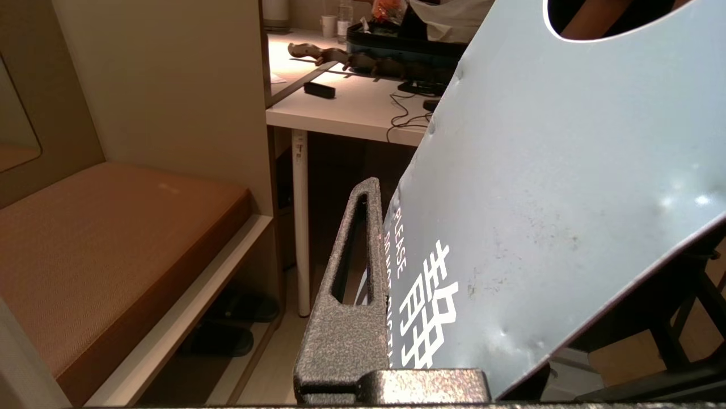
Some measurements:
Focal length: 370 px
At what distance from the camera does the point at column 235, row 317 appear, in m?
About 1.119 meters from the camera.
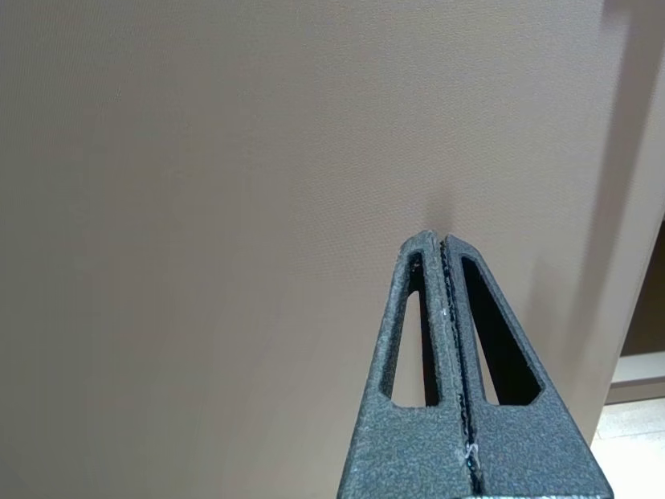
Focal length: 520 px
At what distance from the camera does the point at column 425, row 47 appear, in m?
About 0.385 meters from the camera.
